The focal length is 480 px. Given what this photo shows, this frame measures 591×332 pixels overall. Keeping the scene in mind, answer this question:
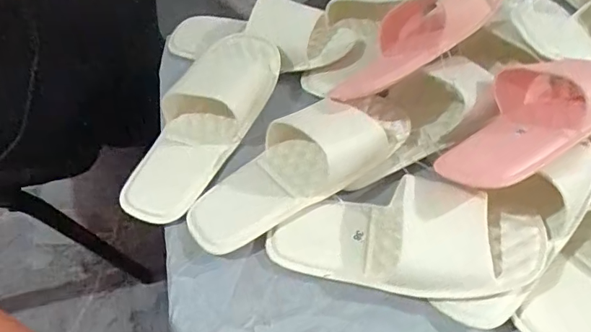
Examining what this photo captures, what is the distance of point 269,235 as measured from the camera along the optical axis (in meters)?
0.43

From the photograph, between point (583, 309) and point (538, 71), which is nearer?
point (583, 309)

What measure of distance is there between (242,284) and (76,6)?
1.388 ft

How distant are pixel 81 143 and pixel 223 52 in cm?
38.8

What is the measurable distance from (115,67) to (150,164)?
26.4cm

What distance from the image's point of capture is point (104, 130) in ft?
2.62

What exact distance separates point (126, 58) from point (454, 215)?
512 millimetres

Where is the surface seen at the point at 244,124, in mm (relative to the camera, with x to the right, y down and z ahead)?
(-54, -43, 500)

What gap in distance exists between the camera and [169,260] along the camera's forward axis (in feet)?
1.43

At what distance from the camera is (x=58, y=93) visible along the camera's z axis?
0.71 m

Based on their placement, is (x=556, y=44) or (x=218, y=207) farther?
(x=556, y=44)

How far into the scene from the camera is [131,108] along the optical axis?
0.76 metres

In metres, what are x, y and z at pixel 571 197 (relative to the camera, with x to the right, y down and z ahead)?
(0.234, 0.027, 0.405)

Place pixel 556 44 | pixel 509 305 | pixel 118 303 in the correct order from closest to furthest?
1. pixel 509 305
2. pixel 556 44
3. pixel 118 303

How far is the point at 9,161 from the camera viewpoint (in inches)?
30.42

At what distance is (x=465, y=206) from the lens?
0.40m

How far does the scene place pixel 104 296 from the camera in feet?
3.66

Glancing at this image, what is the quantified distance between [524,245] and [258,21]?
0.38 meters

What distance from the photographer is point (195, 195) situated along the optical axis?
469mm

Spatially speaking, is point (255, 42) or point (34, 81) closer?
point (255, 42)

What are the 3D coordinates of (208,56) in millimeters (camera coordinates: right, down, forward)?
(-100, -126, 553)

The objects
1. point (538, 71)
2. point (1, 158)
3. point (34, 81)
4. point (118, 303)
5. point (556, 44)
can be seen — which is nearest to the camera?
point (538, 71)
